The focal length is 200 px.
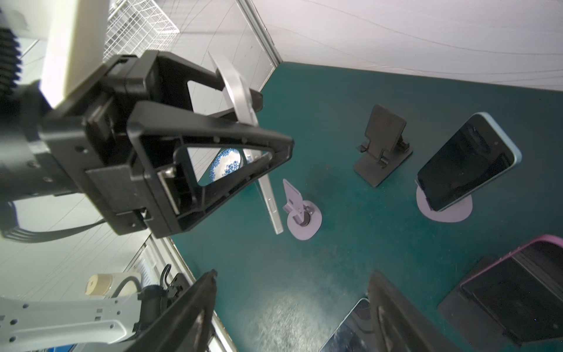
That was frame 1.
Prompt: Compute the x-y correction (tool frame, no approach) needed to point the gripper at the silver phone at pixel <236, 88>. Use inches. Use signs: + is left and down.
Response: (+1.0, -3.0)

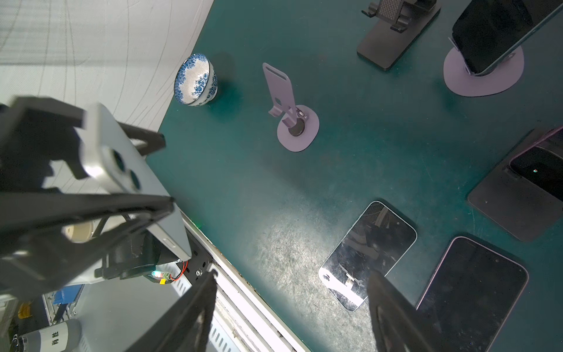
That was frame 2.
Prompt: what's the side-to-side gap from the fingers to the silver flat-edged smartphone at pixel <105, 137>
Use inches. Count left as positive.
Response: +4.5

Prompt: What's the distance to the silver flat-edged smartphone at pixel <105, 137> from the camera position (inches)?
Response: 4.8

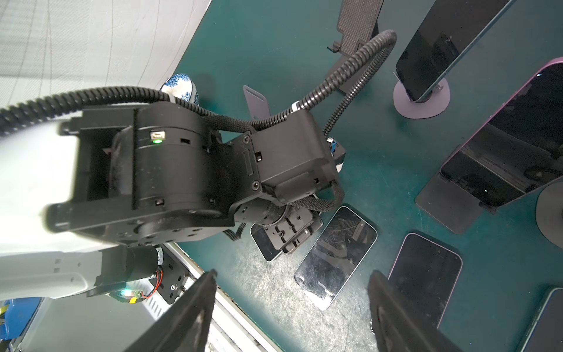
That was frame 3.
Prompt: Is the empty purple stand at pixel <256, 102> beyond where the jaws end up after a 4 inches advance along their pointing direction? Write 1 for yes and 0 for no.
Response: 1

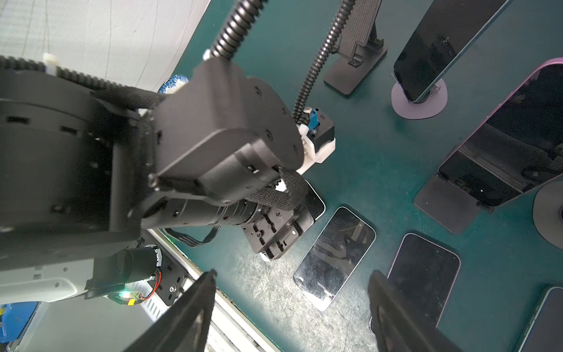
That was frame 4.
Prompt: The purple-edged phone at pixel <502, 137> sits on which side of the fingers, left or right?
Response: right

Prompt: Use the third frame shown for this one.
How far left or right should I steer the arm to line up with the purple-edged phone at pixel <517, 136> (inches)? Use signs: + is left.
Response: -8.3

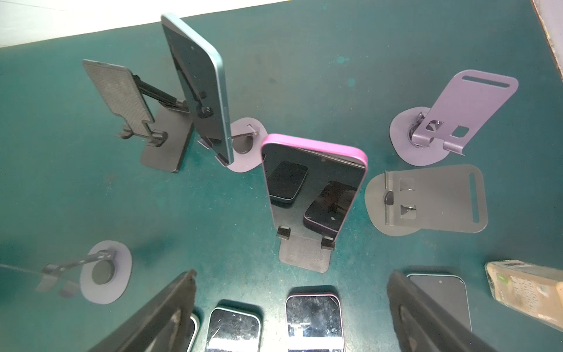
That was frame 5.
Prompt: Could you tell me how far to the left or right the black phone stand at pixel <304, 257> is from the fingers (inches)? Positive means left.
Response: -0.8

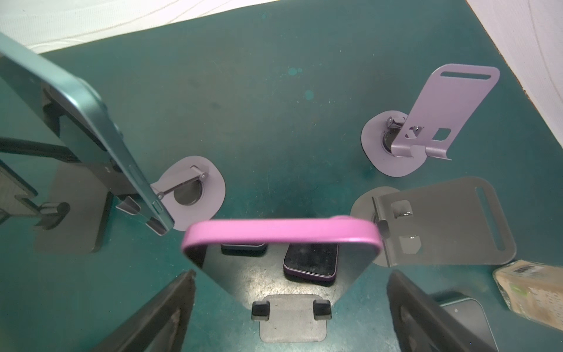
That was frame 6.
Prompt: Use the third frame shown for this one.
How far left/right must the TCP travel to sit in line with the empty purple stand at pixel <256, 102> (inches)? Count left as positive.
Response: +2.0

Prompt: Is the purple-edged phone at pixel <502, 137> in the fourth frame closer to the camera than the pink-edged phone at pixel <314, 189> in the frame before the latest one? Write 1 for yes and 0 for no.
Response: 0

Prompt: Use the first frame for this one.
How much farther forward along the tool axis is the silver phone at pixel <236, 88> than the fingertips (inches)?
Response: 1.6

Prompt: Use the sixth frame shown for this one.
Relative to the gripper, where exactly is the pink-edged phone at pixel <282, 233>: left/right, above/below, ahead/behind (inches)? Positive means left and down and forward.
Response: (+0.1, -1.7, -0.6)

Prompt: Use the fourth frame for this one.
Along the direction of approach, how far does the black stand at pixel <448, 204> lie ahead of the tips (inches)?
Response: 6.6

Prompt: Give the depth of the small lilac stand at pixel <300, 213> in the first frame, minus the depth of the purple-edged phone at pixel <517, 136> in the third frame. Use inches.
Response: 8.8

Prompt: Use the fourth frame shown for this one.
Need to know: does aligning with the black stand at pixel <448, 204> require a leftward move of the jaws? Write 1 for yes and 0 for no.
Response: 0

